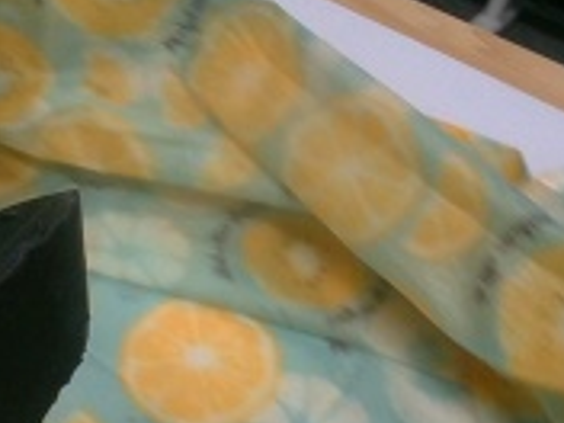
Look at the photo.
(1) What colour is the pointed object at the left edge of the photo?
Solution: The pointed object at the left edge is black.
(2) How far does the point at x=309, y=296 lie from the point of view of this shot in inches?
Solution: 9.8 in
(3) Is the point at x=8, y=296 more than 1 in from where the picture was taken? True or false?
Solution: True
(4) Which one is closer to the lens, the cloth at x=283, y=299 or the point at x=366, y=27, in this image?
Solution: The cloth at x=283, y=299
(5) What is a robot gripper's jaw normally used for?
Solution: Grasping and holding objects
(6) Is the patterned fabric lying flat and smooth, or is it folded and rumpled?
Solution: Folded and rumpled
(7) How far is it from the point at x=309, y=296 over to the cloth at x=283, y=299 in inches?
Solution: 0.4 in
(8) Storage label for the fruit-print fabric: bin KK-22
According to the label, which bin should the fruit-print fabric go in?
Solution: The fruit-print fabric should go in bin KK-22.
